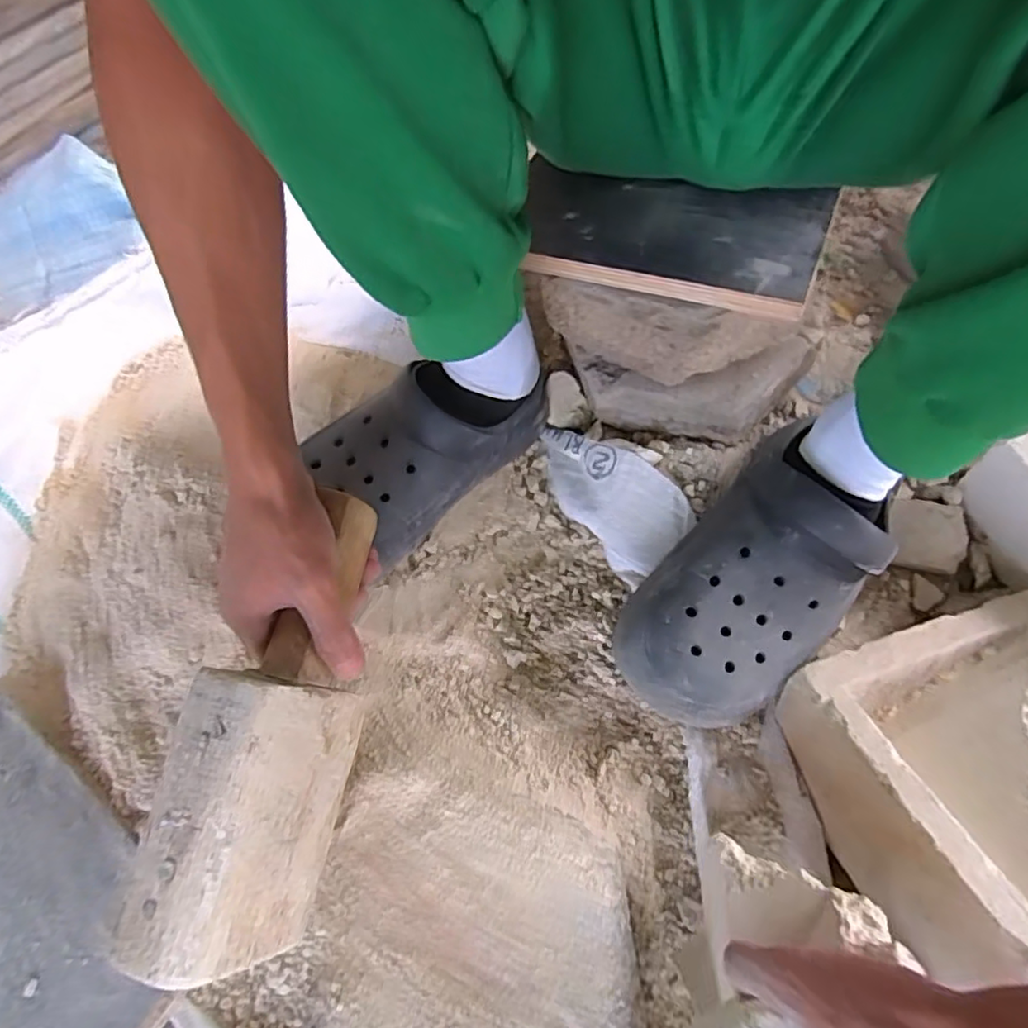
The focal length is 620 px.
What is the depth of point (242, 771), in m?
0.318
